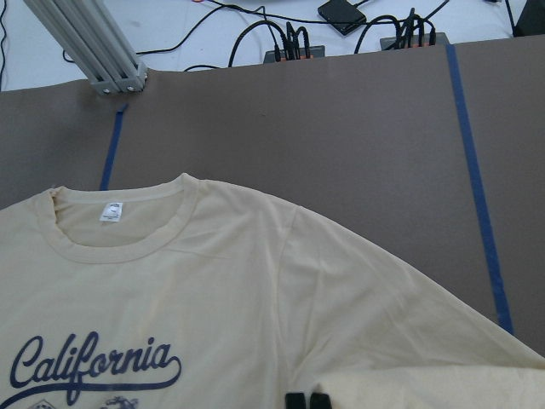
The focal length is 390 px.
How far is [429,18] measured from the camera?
61.4 centimetres

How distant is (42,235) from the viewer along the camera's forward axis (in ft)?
1.443

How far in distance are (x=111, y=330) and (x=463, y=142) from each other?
397 mm

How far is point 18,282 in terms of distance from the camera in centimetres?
42.1

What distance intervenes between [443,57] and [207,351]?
0.404 m

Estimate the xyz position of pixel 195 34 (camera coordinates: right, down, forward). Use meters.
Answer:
(-0.138, -0.299, 0.698)

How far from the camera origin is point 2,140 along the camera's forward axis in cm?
51.6

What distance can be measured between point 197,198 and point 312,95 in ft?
0.589

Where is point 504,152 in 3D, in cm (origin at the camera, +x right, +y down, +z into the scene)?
(22.8, -5.0, 38.8)

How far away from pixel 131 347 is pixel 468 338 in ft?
0.982

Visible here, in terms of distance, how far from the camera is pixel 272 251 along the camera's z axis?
0.385 meters

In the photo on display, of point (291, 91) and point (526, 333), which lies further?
point (291, 91)

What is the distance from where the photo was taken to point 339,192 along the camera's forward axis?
0.401m

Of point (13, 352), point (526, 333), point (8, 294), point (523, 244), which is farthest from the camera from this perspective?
point (8, 294)

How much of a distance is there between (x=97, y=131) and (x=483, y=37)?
0.561 metres

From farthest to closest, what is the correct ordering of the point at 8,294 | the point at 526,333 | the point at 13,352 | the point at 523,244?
the point at 8,294
the point at 13,352
the point at 523,244
the point at 526,333

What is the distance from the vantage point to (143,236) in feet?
1.376

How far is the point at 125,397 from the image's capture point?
1.154ft

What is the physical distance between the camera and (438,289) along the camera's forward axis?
34.6 centimetres

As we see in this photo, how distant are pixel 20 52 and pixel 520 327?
908 mm

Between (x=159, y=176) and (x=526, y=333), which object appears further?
(x=159, y=176)

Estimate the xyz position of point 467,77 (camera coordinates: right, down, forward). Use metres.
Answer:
(0.214, -0.139, 0.433)

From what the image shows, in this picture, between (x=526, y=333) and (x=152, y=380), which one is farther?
(x=152, y=380)
